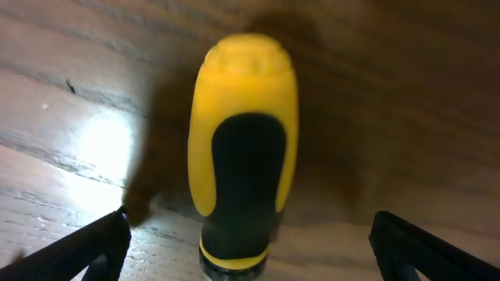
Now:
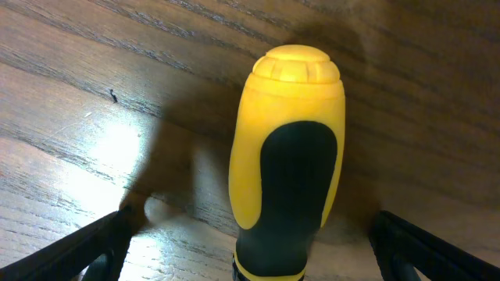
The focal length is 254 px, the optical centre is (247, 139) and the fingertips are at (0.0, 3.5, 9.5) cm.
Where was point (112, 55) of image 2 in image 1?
[64, 43]
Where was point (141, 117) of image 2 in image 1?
[101, 107]
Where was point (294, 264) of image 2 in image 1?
[254, 247]
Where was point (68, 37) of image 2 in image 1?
[15, 24]
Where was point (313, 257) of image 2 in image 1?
[281, 238]
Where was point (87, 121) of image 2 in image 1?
[44, 113]
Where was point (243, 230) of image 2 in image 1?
[204, 217]
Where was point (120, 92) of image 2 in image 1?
[77, 82]
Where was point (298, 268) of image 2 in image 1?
[259, 249]
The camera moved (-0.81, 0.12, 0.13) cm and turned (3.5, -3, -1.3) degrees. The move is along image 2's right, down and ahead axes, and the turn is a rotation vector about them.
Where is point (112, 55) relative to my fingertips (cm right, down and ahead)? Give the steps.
Same point in image 1: (64, 43)
Lens distortion: small
Corrected for the turn = (64, 43) rotated by (-3.5, 3, 1.3) degrees = (89, 60)
Shift in x = 89 - 112 = -23 px
Pixels from centre = 89 - 247 = -158 px
Depth = (focal length · move right - pixels from centre · move ahead) / shift = (254 · (-0.81) - (-158) · 0.13) / (-23) = (-205.74 - (-20.54)) / (-23) = -185.2 / (-23) = 8.1 cm
Right of the camera = (x - centre x) · depth / focal length = (112 - 247) · 8.1 / 254 = -4.3 cm
Down from the camera = (y - centre y) · depth / focal length = (55 - 139) · 8.1 / 254 = -2.7 cm
Offset = (right, down, depth) - fingertips = (-4.3, -2.7, 8.1) - (0.0, 3.5, 9.5) = (-4.3, -6.2, -1.4) cm
Between the fingers? no
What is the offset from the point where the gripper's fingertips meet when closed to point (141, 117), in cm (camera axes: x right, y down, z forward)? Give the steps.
Same point in image 1: (101, 107)
Lens distortion: small
Corrected for the turn = (101, 107) rotated by (-3.5, 3, 1.3) degrees = (120, 120)
Shift in x = 120 - 141 = -21 px
Pixels from centre = 120 - 247 = -127 px
Depth = (focal length · move right - pixels from centre · move ahead) / shift = (254 · (-0.81) - (-127) · 0.13) / (-21) = (-205.74 - (-16.51)) / (-21) = -189.23 / (-21) = 9.0 cm
Right of the camera = (x - centre x) · depth / focal length = (141 - 247) · 9.0 / 254 = -3.8 cm
Down from the camera = (y - centre y) · depth / focal length = (117 - 139) · 9.0 / 254 = -0.8 cm
Offset = (right, down, depth) - fingertips = (-3.8, -0.8, 9.0) - (0.0, 3.5, 9.5) = (-3.8, -4.3, -0.5) cm
Between the fingers? no
